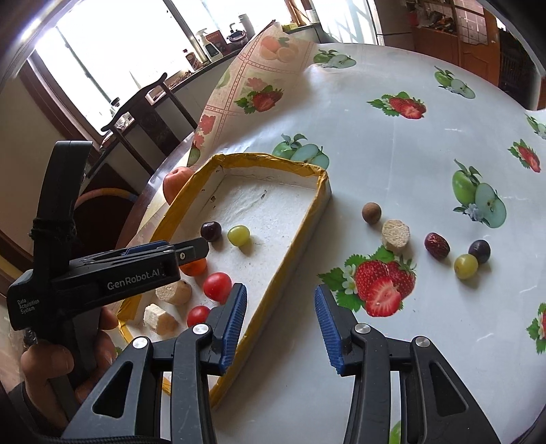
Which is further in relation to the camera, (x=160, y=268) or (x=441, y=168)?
(x=441, y=168)

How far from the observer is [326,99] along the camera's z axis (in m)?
0.288

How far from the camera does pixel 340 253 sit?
0.686 ft

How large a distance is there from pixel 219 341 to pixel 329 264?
0.511 ft

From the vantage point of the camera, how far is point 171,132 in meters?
0.968

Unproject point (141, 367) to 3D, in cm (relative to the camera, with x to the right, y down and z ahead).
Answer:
(-4.6, 4.5, 4.9)

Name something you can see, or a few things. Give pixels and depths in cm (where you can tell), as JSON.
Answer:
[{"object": "dark grape", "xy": [479, 251]}, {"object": "green grape", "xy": [466, 266]}, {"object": "beige chunk", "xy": [395, 235], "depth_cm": 18.1}, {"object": "longan", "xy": [371, 213], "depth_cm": 19.7}, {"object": "red date", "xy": [436, 246], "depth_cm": 15.9}]

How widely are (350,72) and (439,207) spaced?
0.964ft

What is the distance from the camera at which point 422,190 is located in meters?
0.197

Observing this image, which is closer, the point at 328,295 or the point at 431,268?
the point at 328,295

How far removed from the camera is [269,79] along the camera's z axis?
0.343 metres

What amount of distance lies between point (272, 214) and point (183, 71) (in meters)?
1.318

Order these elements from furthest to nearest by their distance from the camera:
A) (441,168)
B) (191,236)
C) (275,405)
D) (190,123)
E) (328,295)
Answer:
(190,123) > (191,236) > (441,168) > (275,405) > (328,295)

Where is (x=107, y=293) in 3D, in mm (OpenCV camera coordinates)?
(-87, 29, 77)

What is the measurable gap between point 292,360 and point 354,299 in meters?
0.081

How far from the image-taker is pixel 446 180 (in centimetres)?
18.6

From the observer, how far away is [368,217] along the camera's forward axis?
0.202 meters

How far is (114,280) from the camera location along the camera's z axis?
0.268 feet
